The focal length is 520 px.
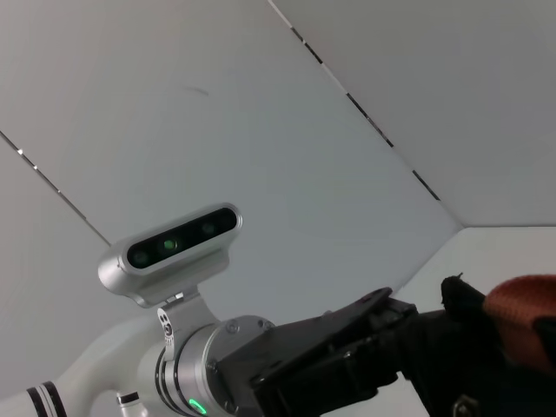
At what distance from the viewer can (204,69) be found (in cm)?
75.7

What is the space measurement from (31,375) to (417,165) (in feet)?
2.016

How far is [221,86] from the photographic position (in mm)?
762

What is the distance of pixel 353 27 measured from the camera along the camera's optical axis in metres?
0.674

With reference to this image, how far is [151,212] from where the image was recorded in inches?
28.99

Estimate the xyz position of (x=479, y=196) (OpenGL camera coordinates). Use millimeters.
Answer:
(272, 18, -735)

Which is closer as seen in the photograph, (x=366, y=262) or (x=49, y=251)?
(x=49, y=251)

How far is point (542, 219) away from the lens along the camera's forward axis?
2.173 feet

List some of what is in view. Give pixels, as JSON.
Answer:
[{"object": "black fabric", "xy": [469, 364]}]

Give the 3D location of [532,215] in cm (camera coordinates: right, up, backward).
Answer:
(31.5, -0.7, -67.2)

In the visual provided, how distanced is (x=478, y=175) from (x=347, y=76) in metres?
0.234

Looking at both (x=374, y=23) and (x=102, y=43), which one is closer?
(x=374, y=23)

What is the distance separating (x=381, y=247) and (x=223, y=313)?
26.1 centimetres

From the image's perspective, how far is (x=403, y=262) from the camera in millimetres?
822

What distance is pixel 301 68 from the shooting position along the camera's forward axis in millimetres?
790

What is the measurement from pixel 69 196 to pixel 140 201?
92 mm

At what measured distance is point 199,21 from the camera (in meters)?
0.756
